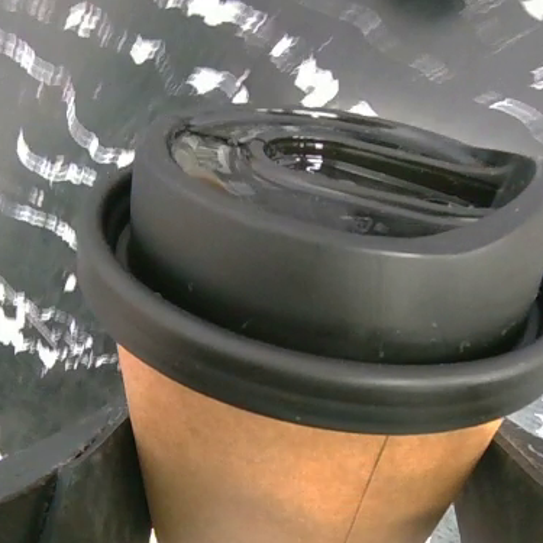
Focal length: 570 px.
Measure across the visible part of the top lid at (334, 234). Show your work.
Physical size ≈ 6.2 cm
Opposite edges: (132, 195), (542, 274)
Size in pixels = √((542 - 132)² + (274 - 195)²) = 418 px
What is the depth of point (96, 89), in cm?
28.1
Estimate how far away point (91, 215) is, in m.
0.09
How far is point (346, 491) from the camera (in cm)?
8.2
